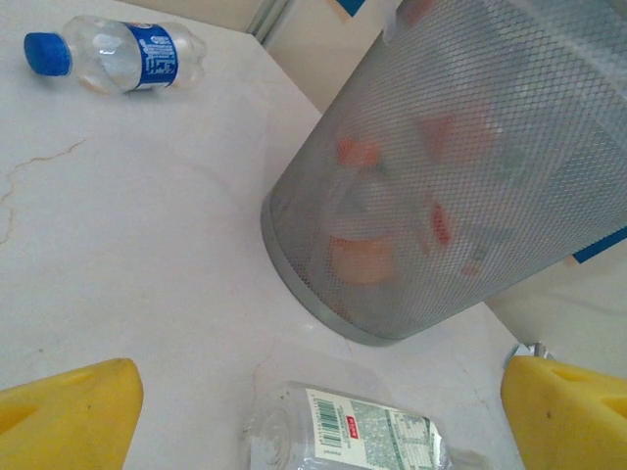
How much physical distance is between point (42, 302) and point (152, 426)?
91 millimetres

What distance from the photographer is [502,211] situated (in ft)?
0.797

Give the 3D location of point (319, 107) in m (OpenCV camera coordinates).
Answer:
(0.010, -0.232, 0.703)

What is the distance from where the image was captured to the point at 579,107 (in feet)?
0.653

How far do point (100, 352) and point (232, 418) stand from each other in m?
0.087

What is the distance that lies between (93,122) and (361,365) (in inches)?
11.98

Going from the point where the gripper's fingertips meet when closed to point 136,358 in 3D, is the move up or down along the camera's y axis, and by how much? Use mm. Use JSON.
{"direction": "down", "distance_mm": 38}

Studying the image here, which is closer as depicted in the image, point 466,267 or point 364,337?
point 466,267

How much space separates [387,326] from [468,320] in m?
0.230

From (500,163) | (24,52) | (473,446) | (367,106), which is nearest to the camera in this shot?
(500,163)

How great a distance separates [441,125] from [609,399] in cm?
19.4

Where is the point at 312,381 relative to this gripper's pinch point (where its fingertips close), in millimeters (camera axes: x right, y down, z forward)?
(-3, 76, 197)

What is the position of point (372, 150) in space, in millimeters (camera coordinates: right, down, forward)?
(41, -59, 270)

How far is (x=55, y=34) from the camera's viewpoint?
11.47 inches

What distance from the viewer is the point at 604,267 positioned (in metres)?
0.554

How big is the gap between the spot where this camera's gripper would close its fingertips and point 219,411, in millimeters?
169

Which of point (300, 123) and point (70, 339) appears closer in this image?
point (70, 339)

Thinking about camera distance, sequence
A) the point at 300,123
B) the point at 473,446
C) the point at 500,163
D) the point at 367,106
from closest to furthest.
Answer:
the point at 500,163, the point at 367,106, the point at 473,446, the point at 300,123

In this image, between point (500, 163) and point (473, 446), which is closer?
point (500, 163)

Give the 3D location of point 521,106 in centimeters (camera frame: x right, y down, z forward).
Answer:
(11.4, -7.1, 21.0)

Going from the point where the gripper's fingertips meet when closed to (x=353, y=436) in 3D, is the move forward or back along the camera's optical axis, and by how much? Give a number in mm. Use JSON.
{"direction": "forward", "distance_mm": 113}

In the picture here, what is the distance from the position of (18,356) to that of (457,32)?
29.0cm

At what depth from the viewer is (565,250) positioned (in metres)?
0.269

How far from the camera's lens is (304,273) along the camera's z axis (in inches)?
12.79

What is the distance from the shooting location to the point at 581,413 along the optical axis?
0.220 ft

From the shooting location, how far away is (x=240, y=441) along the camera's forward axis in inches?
9.07

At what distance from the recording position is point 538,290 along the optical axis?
606mm
